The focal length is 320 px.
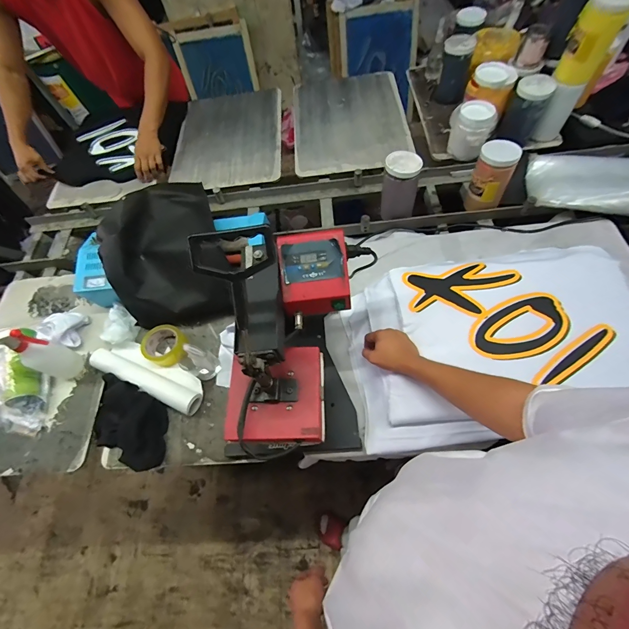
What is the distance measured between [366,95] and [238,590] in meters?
1.950

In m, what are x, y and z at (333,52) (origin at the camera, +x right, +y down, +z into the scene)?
(0.118, -1.643, 2.036)

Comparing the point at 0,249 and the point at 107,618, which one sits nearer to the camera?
the point at 107,618

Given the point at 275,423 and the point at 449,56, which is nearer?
the point at 275,423

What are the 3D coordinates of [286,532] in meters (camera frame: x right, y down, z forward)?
(-0.118, 0.913, 1.363)

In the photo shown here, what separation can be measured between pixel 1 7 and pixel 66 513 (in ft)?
6.144

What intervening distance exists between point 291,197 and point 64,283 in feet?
2.467

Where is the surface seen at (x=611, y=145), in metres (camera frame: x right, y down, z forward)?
(0.886, -0.505, 0.969)

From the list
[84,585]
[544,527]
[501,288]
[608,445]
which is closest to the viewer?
[544,527]

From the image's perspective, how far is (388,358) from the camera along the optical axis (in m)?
0.649

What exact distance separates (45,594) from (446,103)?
2.428m

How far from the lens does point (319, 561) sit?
1239 millimetres

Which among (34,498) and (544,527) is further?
(34,498)

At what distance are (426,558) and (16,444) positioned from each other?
37.60 inches

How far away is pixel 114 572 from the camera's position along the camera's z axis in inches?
51.39

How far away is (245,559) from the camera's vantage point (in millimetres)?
1273

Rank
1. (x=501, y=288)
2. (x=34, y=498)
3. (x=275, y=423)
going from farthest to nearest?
(x=34, y=498), (x=501, y=288), (x=275, y=423)

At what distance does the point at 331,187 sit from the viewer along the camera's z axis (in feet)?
3.481

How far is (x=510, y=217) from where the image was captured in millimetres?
929

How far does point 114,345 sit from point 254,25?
2244mm

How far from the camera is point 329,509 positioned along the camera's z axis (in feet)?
4.244

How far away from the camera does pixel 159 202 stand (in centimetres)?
82.9

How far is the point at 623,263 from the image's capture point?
769mm
